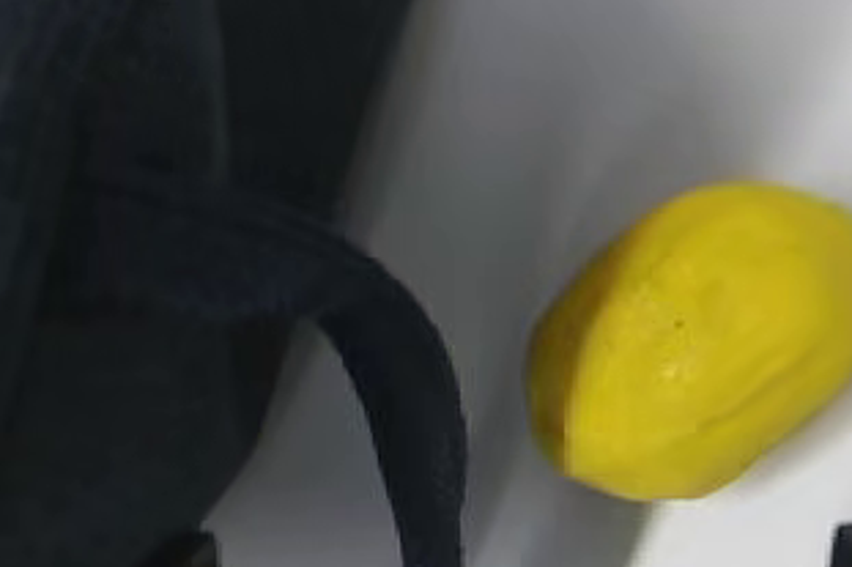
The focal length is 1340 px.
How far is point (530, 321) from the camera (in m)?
0.283
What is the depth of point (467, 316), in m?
0.291
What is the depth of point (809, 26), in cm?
26.3
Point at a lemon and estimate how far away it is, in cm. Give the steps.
Position in the image: (724, 319)
Edge pixels: (623, 237), (784, 438)
Size in pixels = √((784 - 623)² + (438 - 237)²) = 258 px
Actual size ≈ 4.5 cm
Depth = focal length · actual size / size in pixels = 1340 · 4.5 / 258 = 23.4 cm
